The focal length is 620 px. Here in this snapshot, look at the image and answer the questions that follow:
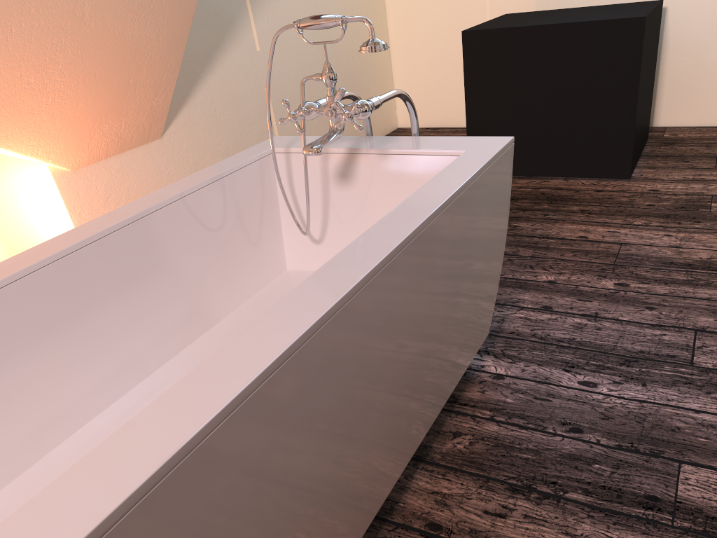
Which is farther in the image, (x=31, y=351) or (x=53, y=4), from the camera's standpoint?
(x=53, y=4)

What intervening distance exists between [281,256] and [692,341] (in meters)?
1.29

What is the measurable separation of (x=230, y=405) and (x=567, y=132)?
2.94 m

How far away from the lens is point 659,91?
12.9 feet

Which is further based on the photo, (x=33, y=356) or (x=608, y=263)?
(x=608, y=263)

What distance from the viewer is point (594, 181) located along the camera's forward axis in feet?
10.6

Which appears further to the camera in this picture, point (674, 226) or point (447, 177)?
point (674, 226)

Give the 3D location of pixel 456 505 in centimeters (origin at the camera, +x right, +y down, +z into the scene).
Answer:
(23, 49, 145)

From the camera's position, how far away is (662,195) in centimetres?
297

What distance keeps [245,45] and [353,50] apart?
116 cm

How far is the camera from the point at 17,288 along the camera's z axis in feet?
4.06

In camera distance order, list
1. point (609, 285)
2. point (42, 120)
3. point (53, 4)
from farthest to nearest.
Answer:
point (609, 285) → point (42, 120) → point (53, 4)

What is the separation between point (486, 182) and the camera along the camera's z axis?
5.05 ft

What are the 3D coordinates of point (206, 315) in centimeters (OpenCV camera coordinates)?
(-42, 6, 170)

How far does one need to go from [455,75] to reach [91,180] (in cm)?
290

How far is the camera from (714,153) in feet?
11.2

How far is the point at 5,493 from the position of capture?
122cm

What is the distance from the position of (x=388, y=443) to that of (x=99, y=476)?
2.30 feet

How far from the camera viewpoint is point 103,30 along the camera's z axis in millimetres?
2043

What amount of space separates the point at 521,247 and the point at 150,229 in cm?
164

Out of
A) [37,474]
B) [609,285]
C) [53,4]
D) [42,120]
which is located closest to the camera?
[37,474]

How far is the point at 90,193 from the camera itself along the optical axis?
250 centimetres

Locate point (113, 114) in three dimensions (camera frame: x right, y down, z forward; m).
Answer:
(-0.94, -0.69, 2.39)
